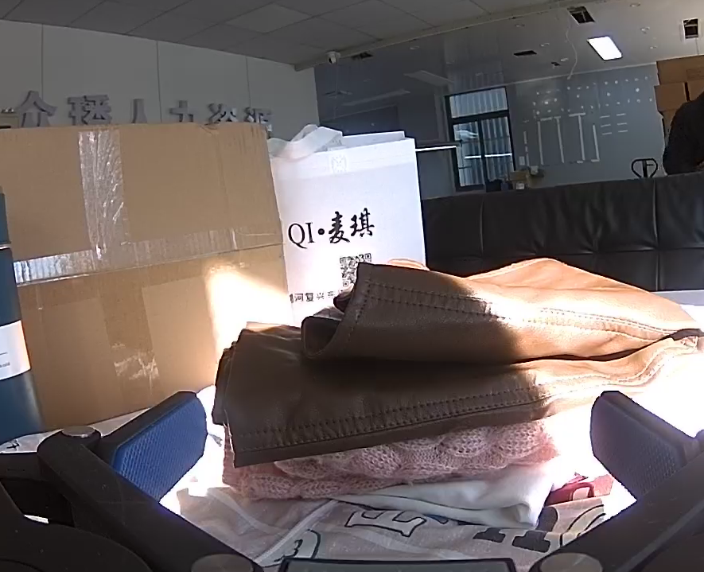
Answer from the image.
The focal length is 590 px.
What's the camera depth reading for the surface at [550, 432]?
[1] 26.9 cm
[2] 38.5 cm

[1] 26.9 cm

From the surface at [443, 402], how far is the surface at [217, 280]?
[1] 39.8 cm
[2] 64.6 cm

[1] 39.8 cm

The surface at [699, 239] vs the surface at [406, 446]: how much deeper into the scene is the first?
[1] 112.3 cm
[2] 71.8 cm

[1] 112.3 cm

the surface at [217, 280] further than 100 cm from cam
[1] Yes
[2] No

[2] No

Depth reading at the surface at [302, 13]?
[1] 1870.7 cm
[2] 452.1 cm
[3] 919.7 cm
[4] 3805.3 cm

[2] 452.1 cm

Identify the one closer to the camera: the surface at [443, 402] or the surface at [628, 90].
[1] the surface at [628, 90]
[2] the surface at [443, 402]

[2] the surface at [443, 402]

